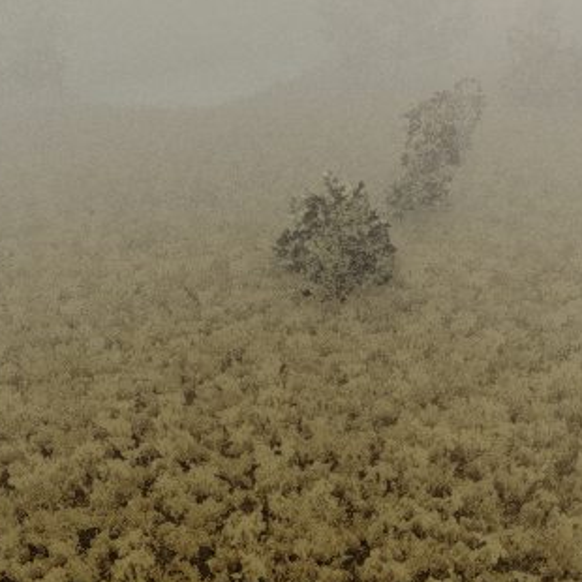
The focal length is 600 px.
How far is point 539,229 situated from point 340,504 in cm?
1346

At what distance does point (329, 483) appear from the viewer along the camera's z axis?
10.2 meters

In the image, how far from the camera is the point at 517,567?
29.1ft

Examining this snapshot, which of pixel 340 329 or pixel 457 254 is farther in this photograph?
pixel 457 254

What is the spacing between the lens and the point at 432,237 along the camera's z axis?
66.2 ft

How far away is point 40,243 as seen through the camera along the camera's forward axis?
69.2ft

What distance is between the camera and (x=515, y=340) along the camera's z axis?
14.3 meters

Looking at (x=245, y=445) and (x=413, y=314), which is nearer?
(x=245, y=445)

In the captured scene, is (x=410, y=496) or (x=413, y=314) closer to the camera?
(x=410, y=496)

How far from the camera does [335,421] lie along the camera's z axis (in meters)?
11.6

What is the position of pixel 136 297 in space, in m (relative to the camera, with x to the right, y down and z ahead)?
(-4.27, 0.23, 16.19)

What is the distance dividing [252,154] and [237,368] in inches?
775

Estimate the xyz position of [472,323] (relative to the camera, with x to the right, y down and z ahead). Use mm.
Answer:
(4136, 887, 14783)

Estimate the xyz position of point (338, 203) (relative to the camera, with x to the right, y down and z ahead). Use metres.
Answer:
(1.08, -2.03, 15.74)

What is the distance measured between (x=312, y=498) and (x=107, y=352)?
6.89 meters

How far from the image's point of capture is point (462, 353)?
13.5 m

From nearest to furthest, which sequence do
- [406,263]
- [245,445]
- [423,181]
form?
[245,445] → [406,263] → [423,181]

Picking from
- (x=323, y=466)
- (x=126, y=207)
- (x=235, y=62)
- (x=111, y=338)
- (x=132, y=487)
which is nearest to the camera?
(x=132, y=487)

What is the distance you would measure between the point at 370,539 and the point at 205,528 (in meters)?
2.62
